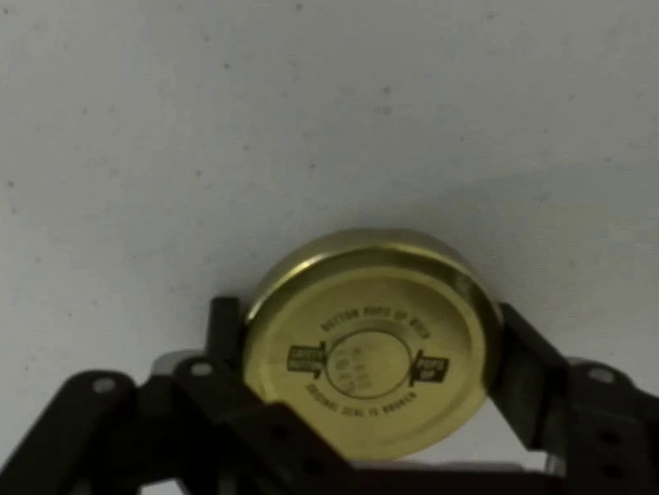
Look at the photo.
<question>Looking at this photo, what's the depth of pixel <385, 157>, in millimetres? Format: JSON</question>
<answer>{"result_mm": 151}</answer>
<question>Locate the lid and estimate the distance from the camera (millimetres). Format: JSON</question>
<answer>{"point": [368, 364], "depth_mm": 152}</answer>
